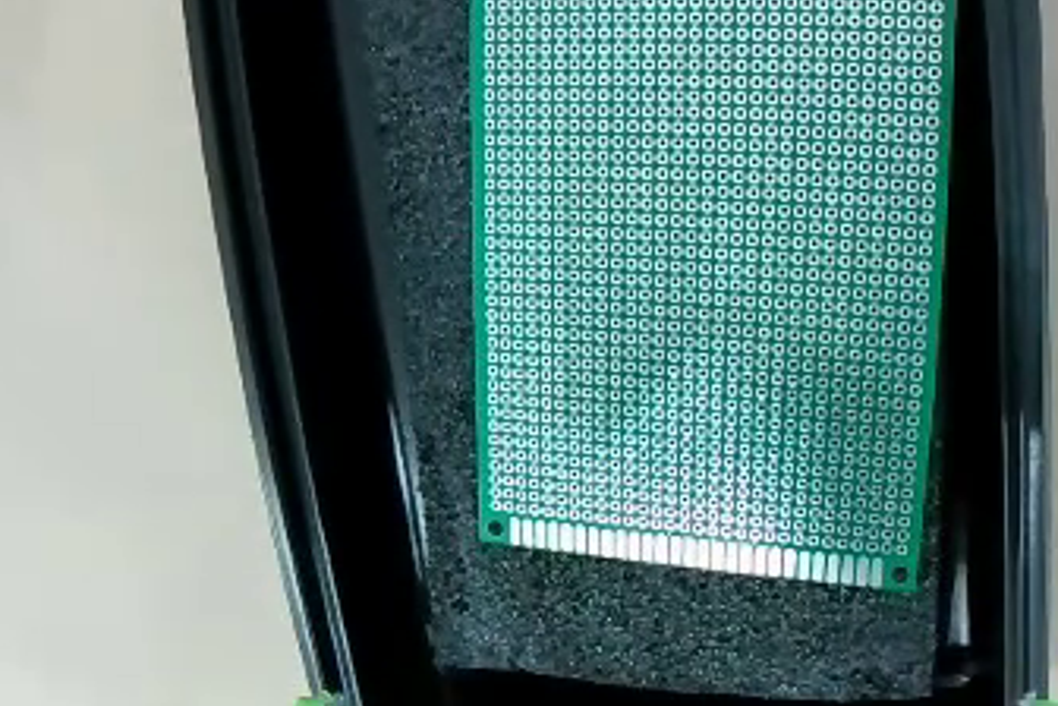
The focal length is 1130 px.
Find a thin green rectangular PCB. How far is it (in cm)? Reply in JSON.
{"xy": [713, 42], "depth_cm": 17.8}
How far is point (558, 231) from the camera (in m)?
0.193
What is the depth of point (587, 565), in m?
0.210
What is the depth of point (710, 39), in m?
0.178
